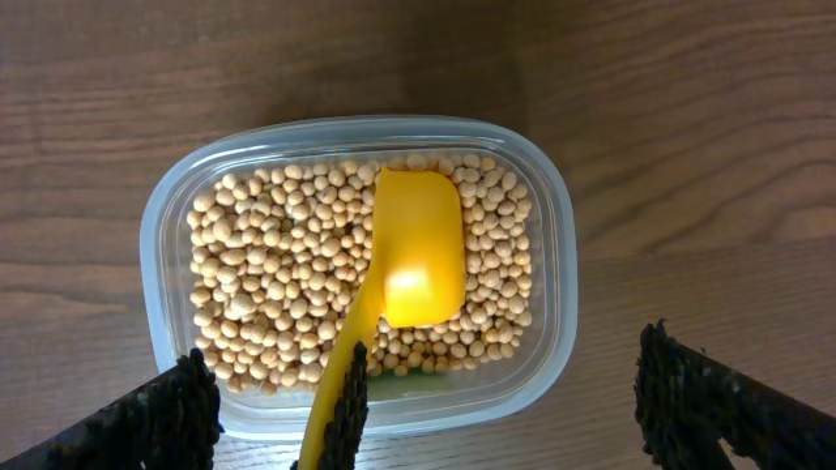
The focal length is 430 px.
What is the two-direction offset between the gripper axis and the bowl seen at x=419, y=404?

Go 0.1in to the right and 2.4in down.

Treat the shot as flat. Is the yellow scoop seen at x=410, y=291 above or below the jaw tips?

In the shot, the yellow scoop seen at x=410, y=291 is above the jaw tips.

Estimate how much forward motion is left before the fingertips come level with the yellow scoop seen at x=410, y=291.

Estimated 2.4in.

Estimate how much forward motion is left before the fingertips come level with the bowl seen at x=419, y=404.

Estimated 2.1in.

